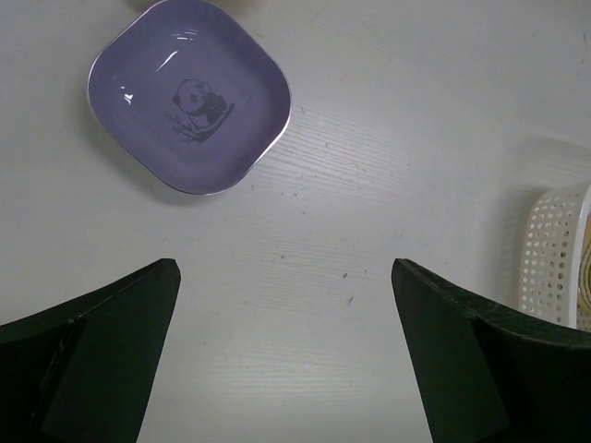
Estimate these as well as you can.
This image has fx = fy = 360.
- the purple plate seen at (187, 92) distance from fingertips (centimeters): 24
